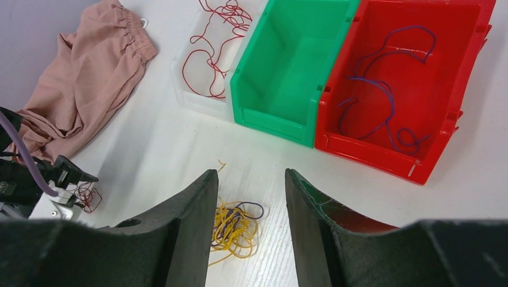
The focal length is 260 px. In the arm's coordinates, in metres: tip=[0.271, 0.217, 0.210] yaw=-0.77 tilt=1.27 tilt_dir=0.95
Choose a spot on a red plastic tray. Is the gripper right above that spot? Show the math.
Red plastic tray: at (428, 85)
Spot straight below the gripper: (317, 208)
Gap right in the image ~ 0.144 m
Gap up in the image ~ 0.136 m
Image right, in the arm's axes = (cos(yaw), sin(yaw)) = (cos(-0.77), sin(-0.77)) = (0.718, -0.696)
Image up, in the arm's axes = (-sin(yaw), cos(yaw)) = (0.696, 0.718)
Move = gap right * image right + gap up * image up = 0.144 * (0.718, -0.696) + 0.136 * (0.696, 0.718) = (0.198, -0.003) m
Goal = tip + move = (0.271, 0.217) + (0.198, -0.003) = (0.469, 0.214) m
Distance to move = sqrt(0.198**2 + (-0.003)**2) = 0.198 m
Lined up (within 0.02 m)? 0.198 >= 0.02, so no
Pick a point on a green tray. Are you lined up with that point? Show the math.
Green tray: at (279, 78)
Spot straight below the gripper: (317, 208)
Gap right in the image ~ -0.040 m
Gap up in the image ~ 0.197 m
Image right, in the arm's axes = (cos(yaw), sin(yaw)) = (cos(-0.77), sin(-0.77)) = (0.718, -0.696)
Image up, in the arm's axes = (-sin(yaw), cos(yaw)) = (0.696, 0.718)
Move = gap right * image right + gap up * image up = -0.040 * (0.718, -0.696) + 0.197 * (0.696, 0.718) = (0.108, 0.169) m
Goal = tip + move = (0.271, 0.217) + (0.108, 0.169) = (0.379, 0.386) m
Distance to move = sqrt(0.108**2 + 0.169**2) = 0.201 m
Lined up (within 0.02 m)? 0.201 >= 0.02, so no
